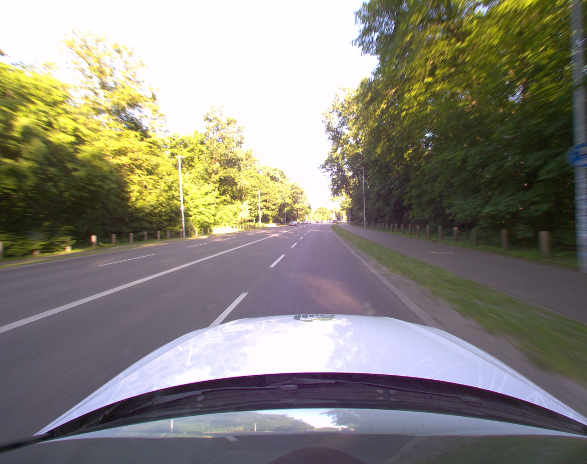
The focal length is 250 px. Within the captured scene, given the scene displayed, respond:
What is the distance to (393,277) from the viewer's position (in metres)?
6.52

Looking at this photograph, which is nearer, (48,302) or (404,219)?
(48,302)

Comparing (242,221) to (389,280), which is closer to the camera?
(389,280)

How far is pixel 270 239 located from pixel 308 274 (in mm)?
14506

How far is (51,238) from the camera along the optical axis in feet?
51.0

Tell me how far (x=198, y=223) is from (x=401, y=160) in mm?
27951

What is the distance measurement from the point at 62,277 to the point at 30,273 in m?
1.95

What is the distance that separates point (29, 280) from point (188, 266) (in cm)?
386

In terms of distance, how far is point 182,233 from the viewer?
2949cm

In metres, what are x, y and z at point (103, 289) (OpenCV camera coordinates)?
(-4.29, 1.27, 6.18)

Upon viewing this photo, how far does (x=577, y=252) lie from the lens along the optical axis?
7.13 metres

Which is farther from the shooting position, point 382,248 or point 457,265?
point 382,248

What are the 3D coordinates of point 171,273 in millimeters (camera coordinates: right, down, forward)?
(-3542, 1190, 7797)

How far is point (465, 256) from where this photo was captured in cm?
888

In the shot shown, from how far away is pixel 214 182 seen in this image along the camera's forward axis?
42.6 meters

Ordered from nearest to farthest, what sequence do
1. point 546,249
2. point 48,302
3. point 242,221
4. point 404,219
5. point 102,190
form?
point 48,302, point 546,249, point 102,190, point 404,219, point 242,221

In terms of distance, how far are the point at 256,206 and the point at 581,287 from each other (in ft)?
196

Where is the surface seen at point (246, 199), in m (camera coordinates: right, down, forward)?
(-11.13, -7.96, 61.68)

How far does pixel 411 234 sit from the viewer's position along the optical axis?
18976mm

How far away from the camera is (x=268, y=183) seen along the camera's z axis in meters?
64.6

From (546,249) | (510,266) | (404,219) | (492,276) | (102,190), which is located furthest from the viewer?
(404,219)

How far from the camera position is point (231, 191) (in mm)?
57357

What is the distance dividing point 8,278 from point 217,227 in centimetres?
3917
